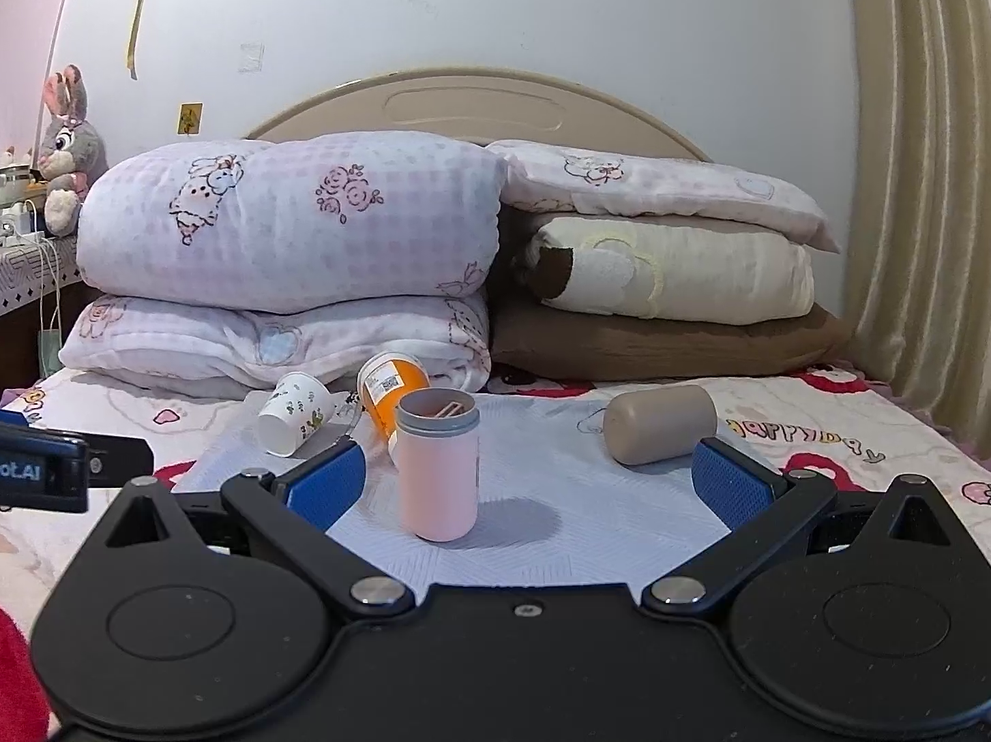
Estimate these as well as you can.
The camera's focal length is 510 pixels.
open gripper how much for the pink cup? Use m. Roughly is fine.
~0.06m
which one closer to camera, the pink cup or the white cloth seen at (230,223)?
the pink cup
